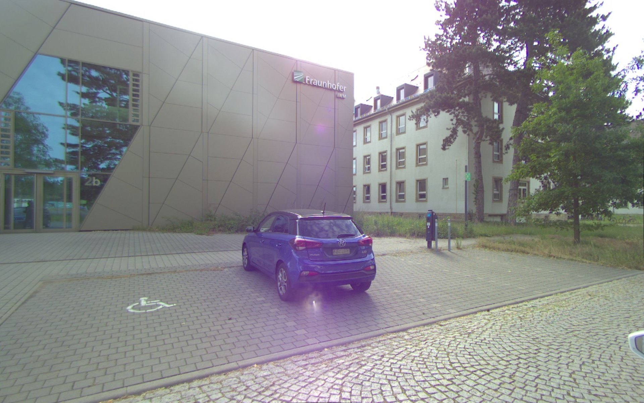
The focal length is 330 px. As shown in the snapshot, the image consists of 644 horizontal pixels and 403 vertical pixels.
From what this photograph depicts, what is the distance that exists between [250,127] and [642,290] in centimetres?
1721

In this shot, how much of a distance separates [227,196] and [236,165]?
69.0 inches

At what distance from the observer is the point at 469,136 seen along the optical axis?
28.4 m

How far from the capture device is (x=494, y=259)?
9808 mm

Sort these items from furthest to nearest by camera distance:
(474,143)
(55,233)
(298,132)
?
(474,143), (298,132), (55,233)

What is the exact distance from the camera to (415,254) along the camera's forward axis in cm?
1046

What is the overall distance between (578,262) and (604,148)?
16.6ft

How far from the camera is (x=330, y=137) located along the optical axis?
21426mm

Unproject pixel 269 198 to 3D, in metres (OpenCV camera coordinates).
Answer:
(-3.19, -0.31, 19.32)

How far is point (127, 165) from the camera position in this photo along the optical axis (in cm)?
1573

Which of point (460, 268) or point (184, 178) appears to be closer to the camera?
point (460, 268)

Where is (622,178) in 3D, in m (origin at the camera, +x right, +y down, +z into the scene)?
(11.19, -0.91, 12.40)

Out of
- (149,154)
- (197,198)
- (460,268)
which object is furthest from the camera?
(197,198)

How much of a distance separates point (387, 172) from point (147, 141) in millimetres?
25969

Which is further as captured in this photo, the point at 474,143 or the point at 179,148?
the point at 474,143

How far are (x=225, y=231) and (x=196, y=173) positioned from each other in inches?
167

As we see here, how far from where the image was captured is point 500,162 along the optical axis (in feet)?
101

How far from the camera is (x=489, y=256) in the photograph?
10.3 m

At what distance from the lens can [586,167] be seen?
1174 centimetres

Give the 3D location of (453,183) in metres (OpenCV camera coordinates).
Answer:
(11.40, -1.76, 29.22)

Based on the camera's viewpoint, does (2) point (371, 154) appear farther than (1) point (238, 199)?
Yes

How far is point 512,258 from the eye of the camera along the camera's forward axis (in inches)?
397

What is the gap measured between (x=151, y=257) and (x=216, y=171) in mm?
9596
